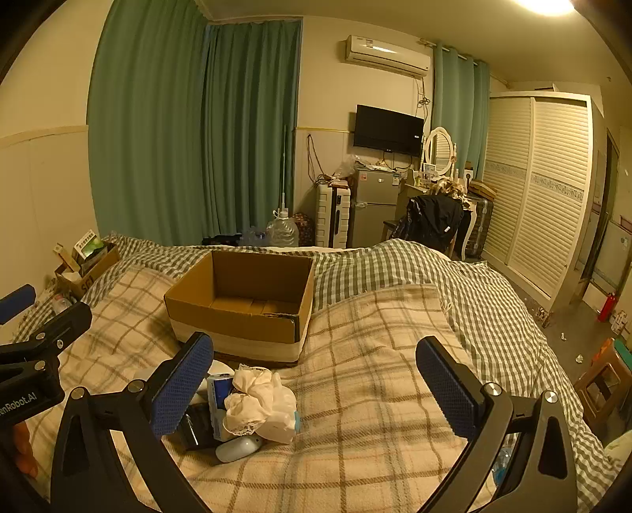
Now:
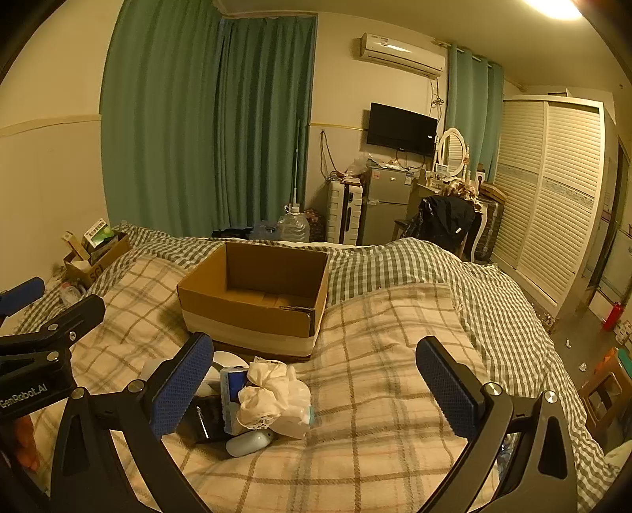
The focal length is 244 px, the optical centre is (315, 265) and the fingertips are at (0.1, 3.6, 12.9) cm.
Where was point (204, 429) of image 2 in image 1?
[193, 437]
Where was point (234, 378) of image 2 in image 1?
[220, 386]
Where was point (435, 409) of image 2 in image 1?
[423, 411]
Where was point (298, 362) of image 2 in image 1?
[286, 367]
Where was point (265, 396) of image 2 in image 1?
[249, 403]
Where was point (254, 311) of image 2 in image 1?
[239, 319]
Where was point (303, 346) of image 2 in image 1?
[290, 352]
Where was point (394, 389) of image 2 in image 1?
[379, 392]
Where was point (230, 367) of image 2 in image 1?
[216, 374]
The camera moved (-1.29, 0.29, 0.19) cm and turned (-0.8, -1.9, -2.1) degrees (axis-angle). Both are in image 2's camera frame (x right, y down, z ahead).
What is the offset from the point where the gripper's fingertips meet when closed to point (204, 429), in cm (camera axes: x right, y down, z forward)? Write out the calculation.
Same point in image 1: (193, 437)
Lens distortion: too large to triangulate
Estimated depth ≈ 19.5 cm
Right of the camera ≈ -11.9 cm
Down from the camera ≈ 17.5 cm
From the fingertips = (right, down, depth) - fingertips = (-11.9, 17.5, 19.5) - (0.1, 3.6, 12.9) = (-12.0, 13.9, 6.6) cm
Is that point where the fingertips would close? no
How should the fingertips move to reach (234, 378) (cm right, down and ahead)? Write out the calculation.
Same point in image 1: (220, 386)
Lens distortion: too large to triangulate
Estimated depth ≈ 22.5 cm
Right of the camera ≈ -8.5 cm
Down from the camera ≈ 11.9 cm
From the fingertips = (right, down, depth) - fingertips = (-8.5, 11.9, 22.5) - (0.1, 3.6, 12.9) = (-8.6, 8.3, 9.6) cm
Is that point where the fingertips would close? no
